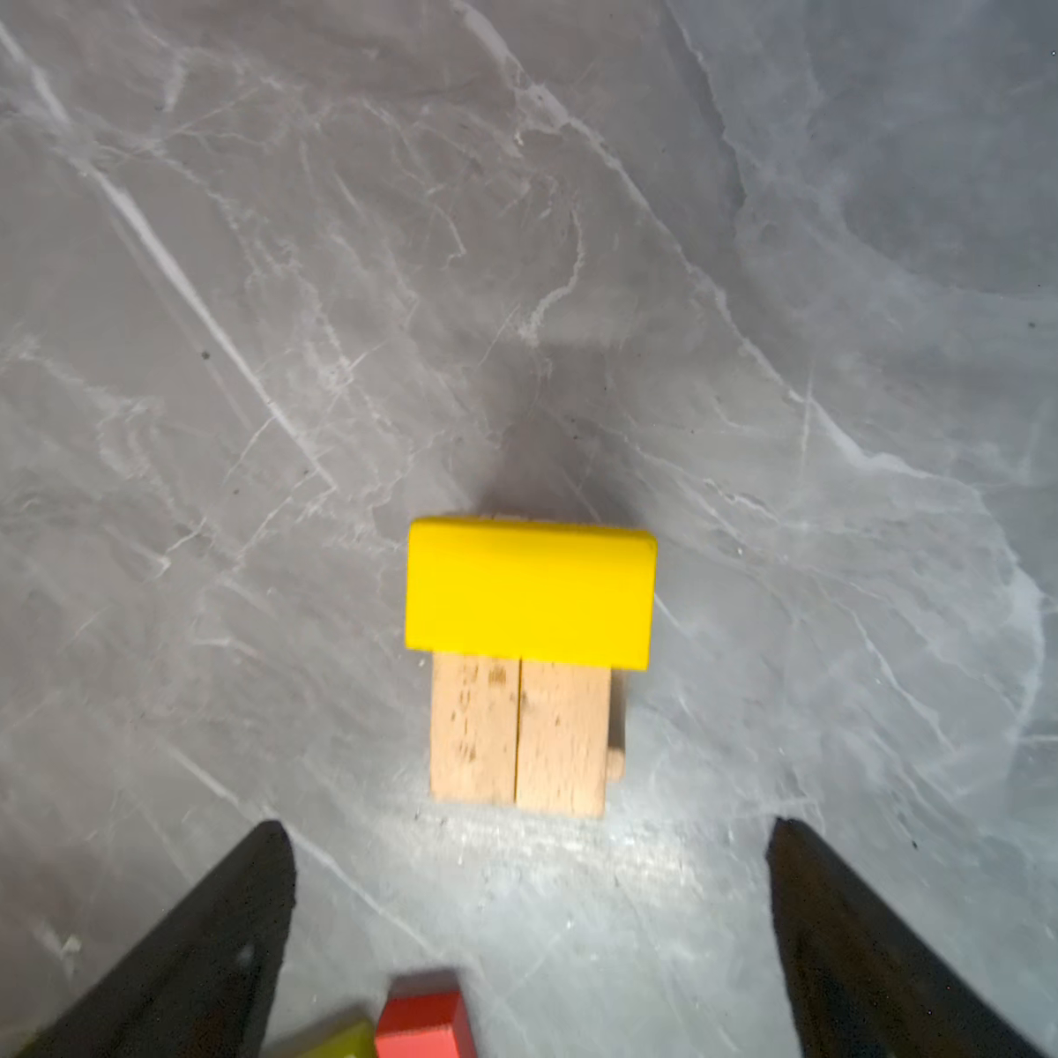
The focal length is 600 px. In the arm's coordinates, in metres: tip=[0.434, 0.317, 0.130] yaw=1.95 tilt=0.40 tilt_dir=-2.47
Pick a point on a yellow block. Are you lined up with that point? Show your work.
Yellow block: at (516, 589)
Going straight down, the gripper lands at: (552, 691)
Error right in the picture: about -0.007 m
Error up in the picture: about 0.030 m
Picture right, in the arm's axes = (cos(yaw), sin(yaw)) = (cos(1.95), sin(1.95)) = (-0.370, 0.929)
Picture up, in the arm's axes = (-sin(yaw), cos(yaw)) = (-0.929, -0.370)
Move = error right * picture right + error up * picture up = -0.007 * (-0.370, 0.929) + 0.030 * (-0.929, -0.370) = (-0.025, -0.018) m
Target = tip + move = (0.434, 0.317) + (-0.025, -0.018) = (0.409, 0.299) m
Length of the move = sqrt((-0.025)^2 + (-0.018)^2) = 0.031 m
Lined up (within 0.02 m)? 0.031 >= 0.02, so no
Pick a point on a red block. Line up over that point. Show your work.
Red block: at (421, 1026)
Going straight down, the gripper lands at: (552, 691)
Error right in the picture: about -0.049 m
Error up in the picture: about -0.129 m
Picture right, in the arm's axes = (cos(yaw), sin(yaw)) = (cos(1.95), sin(1.95)) = (-0.370, 0.929)
Picture up, in the arm's axes = (-sin(yaw), cos(yaw)) = (-0.929, -0.370)
Move = error right * picture right + error up * picture up = -0.049 * (-0.370, 0.929) + (-0.129) * (-0.929, -0.370) = (0.138, 0.002) m
Target = tip + move = (0.434, 0.317) + (0.138, 0.002) = (0.572, 0.319) m
Length of the move = sqrt(0.138^2 + 0.002^2) = 0.138 m
Lined up already (within 0.02 m)? 0.138 >= 0.02, so no
